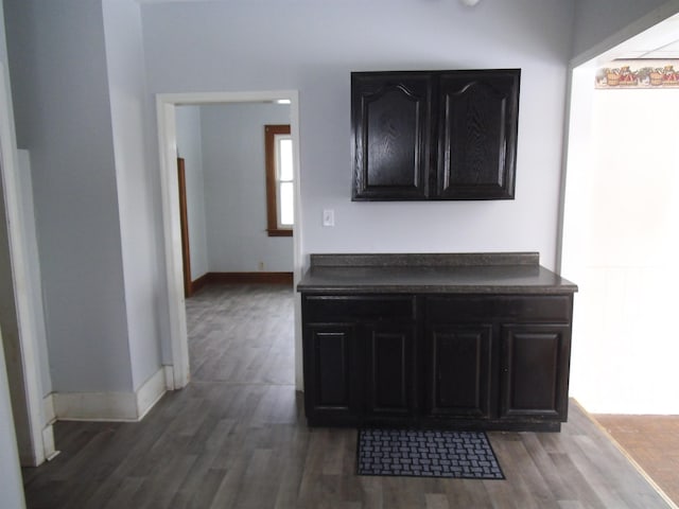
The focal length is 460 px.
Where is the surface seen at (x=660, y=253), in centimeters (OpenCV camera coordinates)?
(227, 0, 325)

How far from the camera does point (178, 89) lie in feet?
9.95

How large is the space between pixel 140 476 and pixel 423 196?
214 cm

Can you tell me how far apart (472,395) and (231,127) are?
17.1 feet

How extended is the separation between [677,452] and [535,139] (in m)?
2.27

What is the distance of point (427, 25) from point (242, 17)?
1171 mm

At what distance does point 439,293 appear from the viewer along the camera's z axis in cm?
254

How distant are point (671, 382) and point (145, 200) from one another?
3961 millimetres

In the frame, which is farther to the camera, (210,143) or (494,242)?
(210,143)

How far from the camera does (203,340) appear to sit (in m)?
4.32

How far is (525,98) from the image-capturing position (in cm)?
291

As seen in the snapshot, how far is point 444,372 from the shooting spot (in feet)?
8.50

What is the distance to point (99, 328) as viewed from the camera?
2793mm

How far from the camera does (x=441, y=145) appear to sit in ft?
8.75

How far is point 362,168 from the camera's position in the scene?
2.72 m

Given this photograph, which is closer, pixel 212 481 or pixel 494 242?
pixel 212 481

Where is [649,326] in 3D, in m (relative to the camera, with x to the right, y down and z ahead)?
(2.24, 0.52, 3.31)

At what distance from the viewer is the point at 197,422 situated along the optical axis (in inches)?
112

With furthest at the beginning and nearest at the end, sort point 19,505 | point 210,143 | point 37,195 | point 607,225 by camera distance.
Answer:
point 210,143, point 607,225, point 37,195, point 19,505

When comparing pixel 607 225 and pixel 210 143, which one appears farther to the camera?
pixel 210 143

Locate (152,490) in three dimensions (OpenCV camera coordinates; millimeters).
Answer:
(-904, 1140, 2219)

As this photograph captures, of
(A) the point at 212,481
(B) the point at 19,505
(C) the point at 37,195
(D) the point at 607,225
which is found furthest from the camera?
(D) the point at 607,225

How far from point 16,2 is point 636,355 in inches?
180
